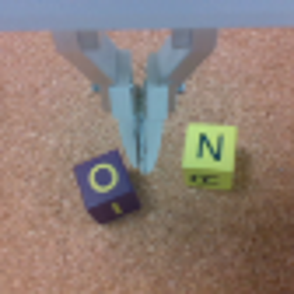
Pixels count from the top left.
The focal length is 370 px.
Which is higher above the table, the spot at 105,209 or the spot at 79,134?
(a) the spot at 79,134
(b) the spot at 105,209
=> b
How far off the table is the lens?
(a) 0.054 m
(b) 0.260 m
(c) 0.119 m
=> b
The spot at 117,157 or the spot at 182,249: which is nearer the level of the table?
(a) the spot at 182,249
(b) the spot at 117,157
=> a
